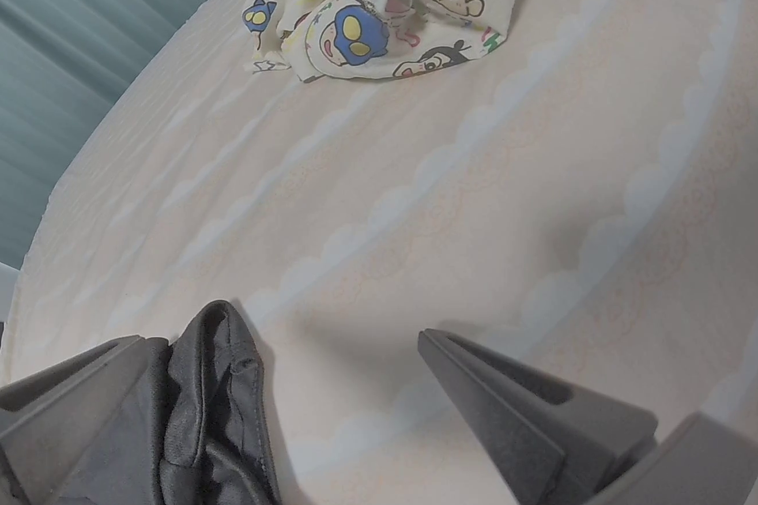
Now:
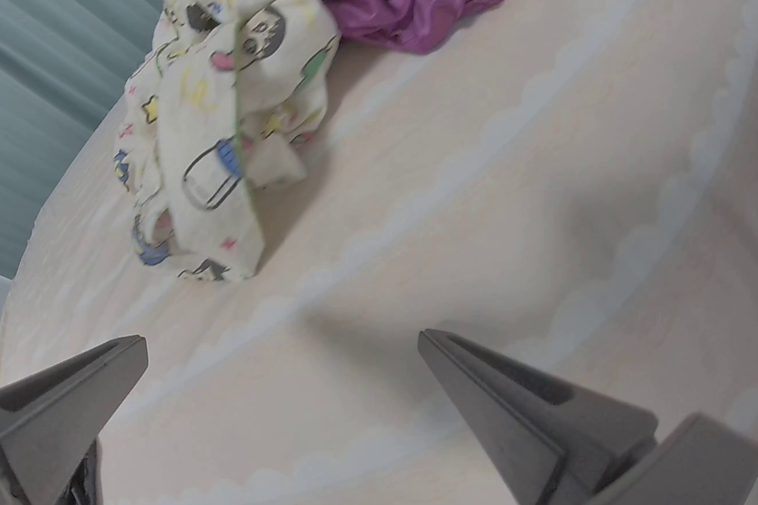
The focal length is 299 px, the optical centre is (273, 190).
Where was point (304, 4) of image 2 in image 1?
out of view
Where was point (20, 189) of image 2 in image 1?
[32, 170]
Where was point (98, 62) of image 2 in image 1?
[124, 33]
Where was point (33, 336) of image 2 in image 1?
[68, 290]
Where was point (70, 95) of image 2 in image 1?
[91, 69]
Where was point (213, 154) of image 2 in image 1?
out of view
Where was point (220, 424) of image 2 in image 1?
[549, 174]
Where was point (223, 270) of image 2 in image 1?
[457, 54]
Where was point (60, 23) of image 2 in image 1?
out of view
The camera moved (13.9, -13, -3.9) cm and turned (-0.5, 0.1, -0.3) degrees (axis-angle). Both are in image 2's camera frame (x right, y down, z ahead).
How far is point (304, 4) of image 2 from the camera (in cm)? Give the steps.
Same point in image 1: out of view, so can't triangulate
Depth by eye ≈ 14.4 cm
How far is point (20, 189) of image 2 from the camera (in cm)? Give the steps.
Same point in image 1: (32, 170)
Lens distortion: too large to triangulate
Depth by eye ≈ 149.9 cm
